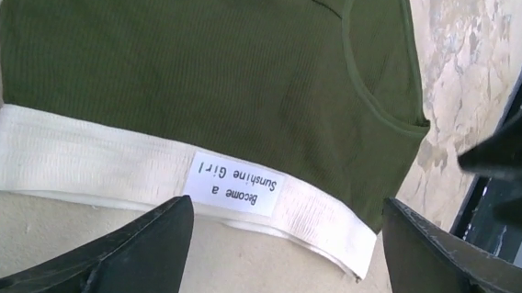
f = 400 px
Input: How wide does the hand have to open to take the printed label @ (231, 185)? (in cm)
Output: 2.9cm
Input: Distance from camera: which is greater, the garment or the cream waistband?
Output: the garment
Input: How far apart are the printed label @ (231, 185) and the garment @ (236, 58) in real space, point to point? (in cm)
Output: 7.7cm
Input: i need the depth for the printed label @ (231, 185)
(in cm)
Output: 24.2cm
